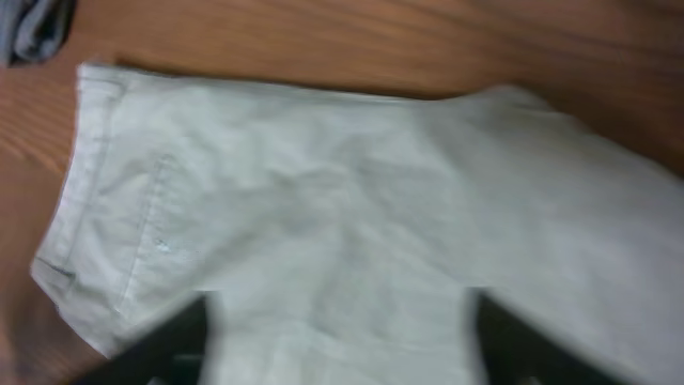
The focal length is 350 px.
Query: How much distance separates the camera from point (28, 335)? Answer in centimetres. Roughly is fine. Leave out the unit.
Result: 34
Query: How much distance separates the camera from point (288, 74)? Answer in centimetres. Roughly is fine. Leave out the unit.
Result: 27
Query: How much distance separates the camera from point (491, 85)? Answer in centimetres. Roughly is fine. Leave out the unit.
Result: 23
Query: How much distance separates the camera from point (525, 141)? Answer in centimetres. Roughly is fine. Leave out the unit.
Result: 22
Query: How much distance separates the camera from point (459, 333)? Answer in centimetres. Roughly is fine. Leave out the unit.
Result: 22
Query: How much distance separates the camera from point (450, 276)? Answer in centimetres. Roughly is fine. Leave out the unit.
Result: 23
